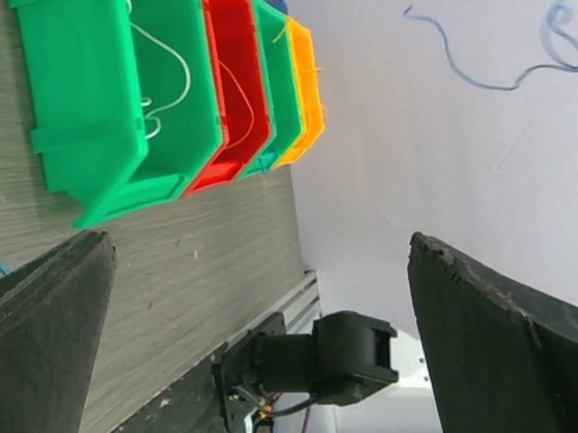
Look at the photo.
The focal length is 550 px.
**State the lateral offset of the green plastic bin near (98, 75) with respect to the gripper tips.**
9.4 centimetres left

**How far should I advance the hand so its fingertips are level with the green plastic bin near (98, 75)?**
Approximately 16.2 centimetres

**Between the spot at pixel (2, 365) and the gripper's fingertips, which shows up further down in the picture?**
The spot at pixel (2, 365)

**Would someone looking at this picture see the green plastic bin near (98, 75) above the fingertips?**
Yes

